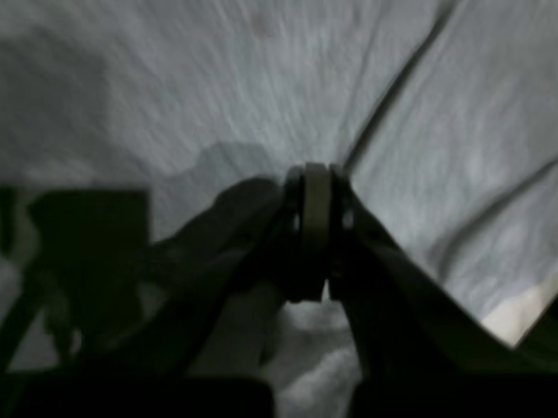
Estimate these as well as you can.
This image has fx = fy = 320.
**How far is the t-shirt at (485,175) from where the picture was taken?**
around 22.2 cm

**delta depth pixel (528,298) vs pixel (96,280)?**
around 13.0 cm

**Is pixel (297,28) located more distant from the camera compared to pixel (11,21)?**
yep

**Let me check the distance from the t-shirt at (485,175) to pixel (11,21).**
around 26.9 cm

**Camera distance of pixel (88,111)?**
around 12.1 cm

